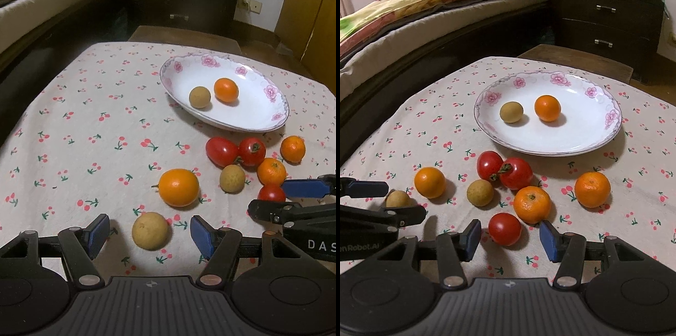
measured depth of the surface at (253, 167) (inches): 8.6
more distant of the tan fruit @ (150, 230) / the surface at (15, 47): surface at (15, 47)
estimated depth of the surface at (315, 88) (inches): 14.3
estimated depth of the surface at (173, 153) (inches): 8.5
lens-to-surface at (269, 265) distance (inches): 2.5
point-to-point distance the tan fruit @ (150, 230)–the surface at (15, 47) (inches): 12.8
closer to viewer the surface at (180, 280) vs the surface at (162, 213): surface at (180, 280)
